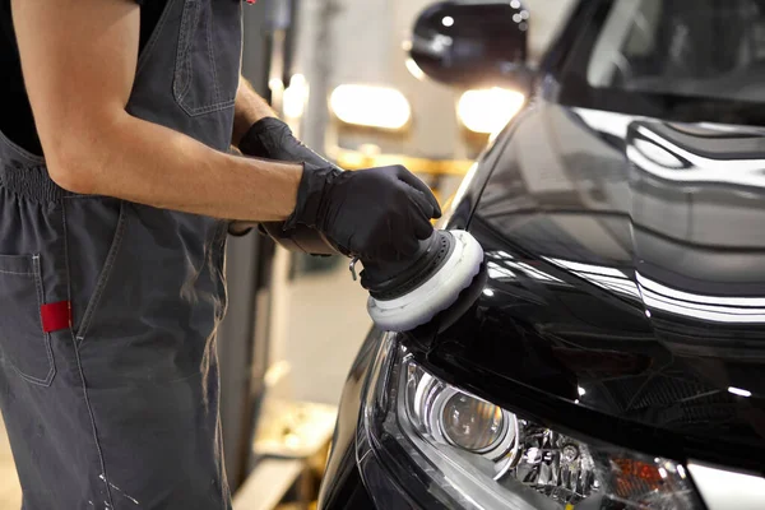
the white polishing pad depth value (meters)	1.70
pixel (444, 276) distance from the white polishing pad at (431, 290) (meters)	0.02
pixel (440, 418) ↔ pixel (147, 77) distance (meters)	0.52
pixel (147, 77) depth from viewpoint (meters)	1.75
